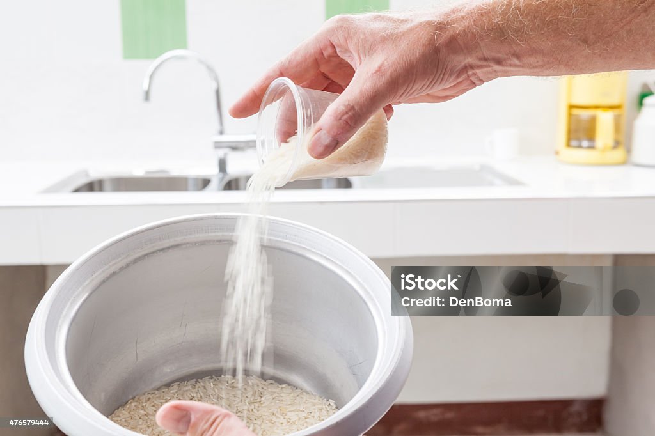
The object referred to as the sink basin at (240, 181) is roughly 1.1 m long.
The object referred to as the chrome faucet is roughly 0.3 m long.
